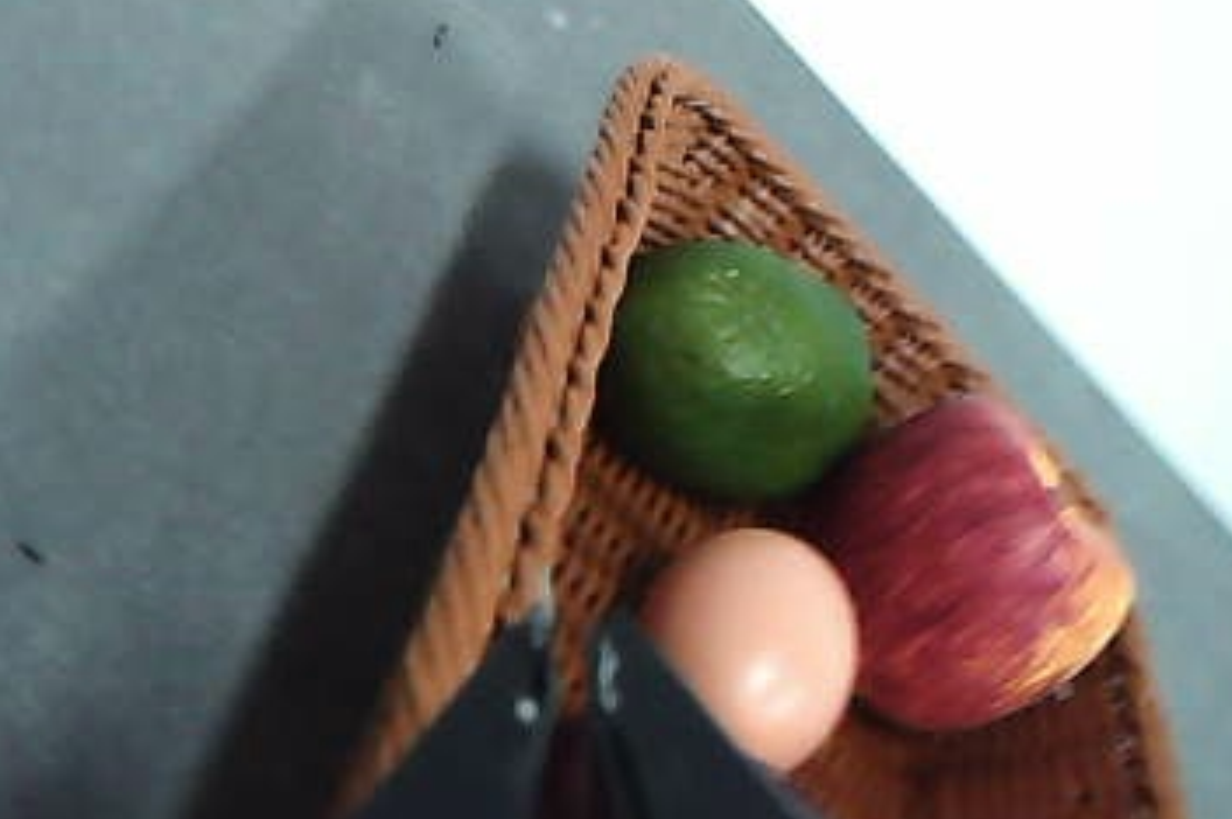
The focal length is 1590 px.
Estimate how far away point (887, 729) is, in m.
0.396
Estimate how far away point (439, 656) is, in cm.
20.4
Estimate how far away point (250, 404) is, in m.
0.308
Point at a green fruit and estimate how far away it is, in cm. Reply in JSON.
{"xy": [733, 390], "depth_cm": 35.0}
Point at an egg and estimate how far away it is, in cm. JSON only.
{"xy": [747, 610], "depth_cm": 30.8}
